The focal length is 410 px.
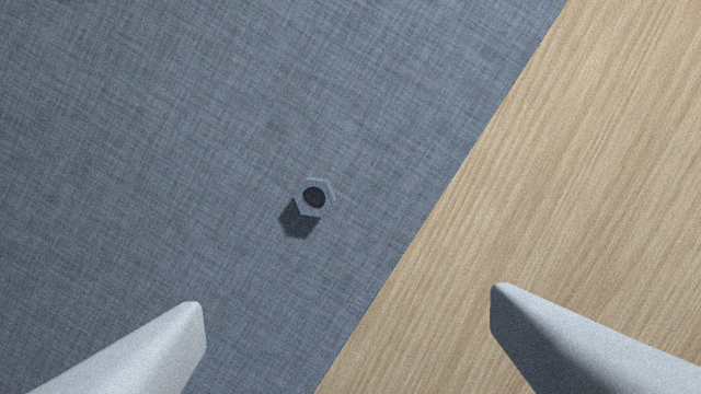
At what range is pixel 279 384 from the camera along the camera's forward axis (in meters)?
0.249

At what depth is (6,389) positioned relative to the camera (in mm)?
260

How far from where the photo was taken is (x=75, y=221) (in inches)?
9.39

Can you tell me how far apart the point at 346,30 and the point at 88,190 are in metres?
0.170

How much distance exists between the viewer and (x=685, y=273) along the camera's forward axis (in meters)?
0.225

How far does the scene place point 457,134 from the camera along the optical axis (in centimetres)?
21.8

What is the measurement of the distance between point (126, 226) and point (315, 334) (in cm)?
12.6

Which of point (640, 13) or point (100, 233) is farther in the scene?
point (100, 233)

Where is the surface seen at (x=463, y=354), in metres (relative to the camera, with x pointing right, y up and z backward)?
(0.066, -0.092, -0.240)

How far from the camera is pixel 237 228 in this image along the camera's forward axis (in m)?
0.234

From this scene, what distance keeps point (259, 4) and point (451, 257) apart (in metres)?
0.170

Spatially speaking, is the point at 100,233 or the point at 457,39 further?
the point at 100,233

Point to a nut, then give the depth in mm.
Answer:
[307, 206], 222 mm

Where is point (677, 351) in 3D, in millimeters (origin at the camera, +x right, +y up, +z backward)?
(185, -88, -233)

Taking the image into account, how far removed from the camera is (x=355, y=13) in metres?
0.211

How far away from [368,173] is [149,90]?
0.127 metres

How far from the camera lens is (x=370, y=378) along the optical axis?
0.246 m
